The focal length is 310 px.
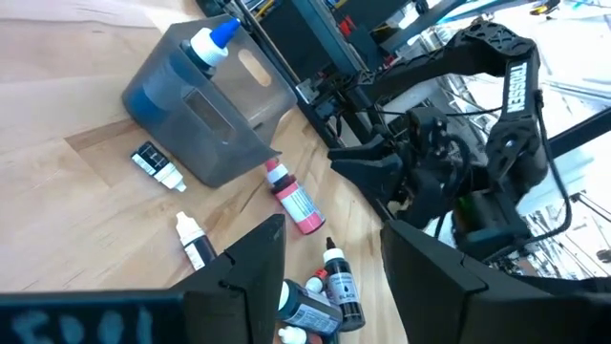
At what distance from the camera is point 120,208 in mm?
178

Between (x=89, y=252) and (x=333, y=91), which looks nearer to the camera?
(x=89, y=252)

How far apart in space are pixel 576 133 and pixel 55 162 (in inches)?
29.15

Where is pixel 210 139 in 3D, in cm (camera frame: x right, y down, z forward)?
(-7.1, -2.5, 22.5)

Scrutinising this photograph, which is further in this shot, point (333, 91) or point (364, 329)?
point (333, 91)

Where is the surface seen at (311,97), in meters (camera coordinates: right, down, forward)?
(0.007, -0.154, 0.622)

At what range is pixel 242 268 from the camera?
6.7cm

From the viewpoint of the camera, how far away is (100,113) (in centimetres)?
20.2

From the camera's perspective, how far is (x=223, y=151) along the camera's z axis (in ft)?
0.756

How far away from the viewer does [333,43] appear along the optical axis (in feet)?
2.629

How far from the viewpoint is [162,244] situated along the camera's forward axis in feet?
0.620

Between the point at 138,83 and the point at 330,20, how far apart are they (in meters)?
0.722

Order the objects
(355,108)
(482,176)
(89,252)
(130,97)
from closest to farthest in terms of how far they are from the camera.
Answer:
1. (89,252)
2. (130,97)
3. (482,176)
4. (355,108)

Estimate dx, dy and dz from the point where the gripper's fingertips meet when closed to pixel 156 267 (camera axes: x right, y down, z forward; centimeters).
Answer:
(-9.8, 3.4, 6.8)

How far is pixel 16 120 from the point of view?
0.510 ft

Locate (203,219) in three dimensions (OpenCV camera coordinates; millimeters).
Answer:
(-77, 33, 229)

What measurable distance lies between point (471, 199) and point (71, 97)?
0.344 m

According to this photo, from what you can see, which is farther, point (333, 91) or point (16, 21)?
point (333, 91)

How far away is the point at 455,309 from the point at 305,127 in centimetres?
51.6

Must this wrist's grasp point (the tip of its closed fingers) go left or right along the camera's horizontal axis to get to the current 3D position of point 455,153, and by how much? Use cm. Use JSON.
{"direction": "right", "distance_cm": 14.1}

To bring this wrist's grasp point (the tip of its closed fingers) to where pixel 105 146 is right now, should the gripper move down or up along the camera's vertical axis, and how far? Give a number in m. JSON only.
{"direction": "up", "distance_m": 0.036}

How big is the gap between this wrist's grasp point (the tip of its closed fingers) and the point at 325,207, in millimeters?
331

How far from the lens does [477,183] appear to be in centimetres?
31.7

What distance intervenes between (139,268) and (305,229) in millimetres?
189

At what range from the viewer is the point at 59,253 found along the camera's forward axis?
14.1 centimetres

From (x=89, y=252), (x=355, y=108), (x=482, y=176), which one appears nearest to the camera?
(x=89, y=252)
